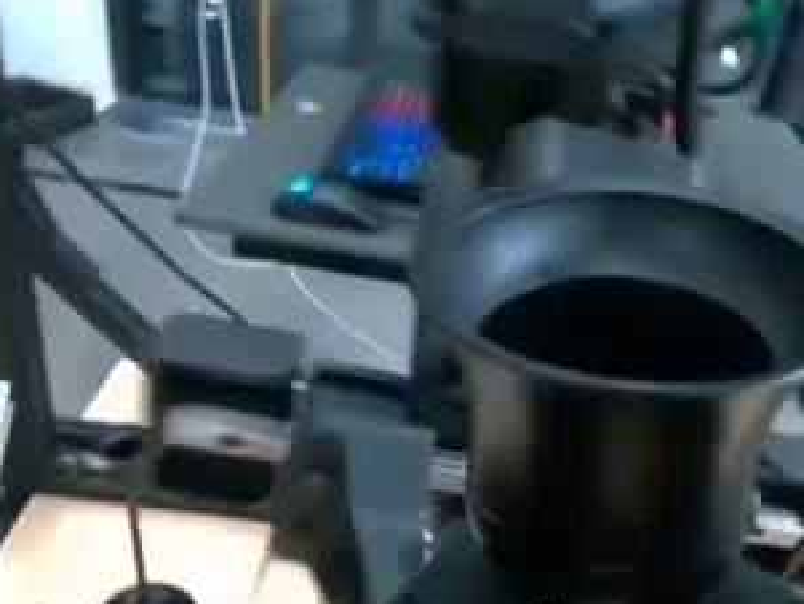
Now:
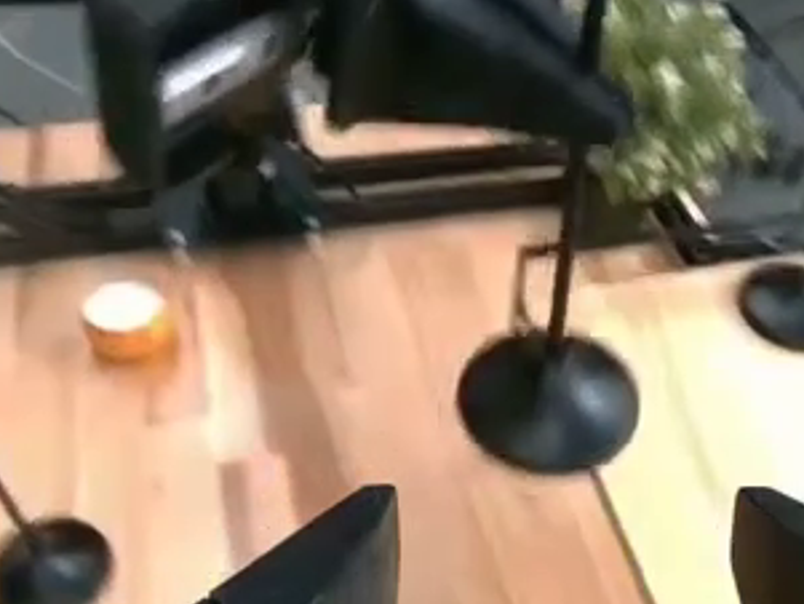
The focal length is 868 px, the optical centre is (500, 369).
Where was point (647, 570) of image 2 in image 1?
out of view
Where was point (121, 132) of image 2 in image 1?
moved
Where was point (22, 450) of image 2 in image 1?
out of view
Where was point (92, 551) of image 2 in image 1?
out of view
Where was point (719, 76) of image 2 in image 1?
out of view
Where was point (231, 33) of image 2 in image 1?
hidden
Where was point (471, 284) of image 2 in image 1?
out of view
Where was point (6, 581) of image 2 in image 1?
out of view
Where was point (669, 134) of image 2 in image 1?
out of view
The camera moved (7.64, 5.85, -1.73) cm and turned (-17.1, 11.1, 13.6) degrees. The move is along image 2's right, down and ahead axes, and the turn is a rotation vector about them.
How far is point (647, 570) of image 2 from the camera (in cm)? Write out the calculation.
Same point in image 1: out of view, so can't triangulate
Estimated depth: about 39.2 cm
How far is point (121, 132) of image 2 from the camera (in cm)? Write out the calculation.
Same point in image 1: it moved, so can't triangulate
Estimated depth: about 19.8 cm
